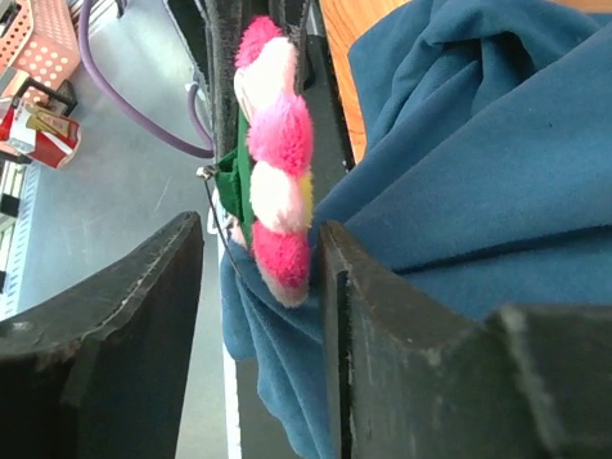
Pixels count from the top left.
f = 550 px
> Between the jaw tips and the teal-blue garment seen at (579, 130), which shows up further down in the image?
the jaw tips
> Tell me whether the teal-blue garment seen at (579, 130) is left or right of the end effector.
right
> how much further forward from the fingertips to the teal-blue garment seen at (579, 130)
36 millimetres
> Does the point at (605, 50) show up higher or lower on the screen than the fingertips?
higher
